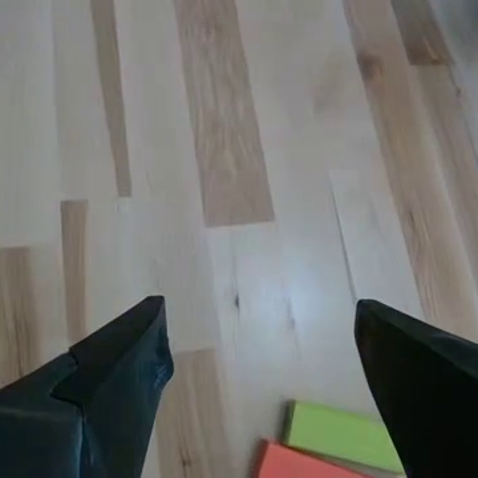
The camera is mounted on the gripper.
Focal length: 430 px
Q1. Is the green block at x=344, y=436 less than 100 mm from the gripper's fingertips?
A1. No

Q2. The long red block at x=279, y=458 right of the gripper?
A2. Yes

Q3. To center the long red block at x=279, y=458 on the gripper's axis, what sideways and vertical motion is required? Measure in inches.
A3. 0.7 in right / 5.2 in down

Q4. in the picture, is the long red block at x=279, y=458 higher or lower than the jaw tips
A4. Lower

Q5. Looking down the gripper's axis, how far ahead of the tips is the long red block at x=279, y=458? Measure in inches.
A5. Around 3.1 in

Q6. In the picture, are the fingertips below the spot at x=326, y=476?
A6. No

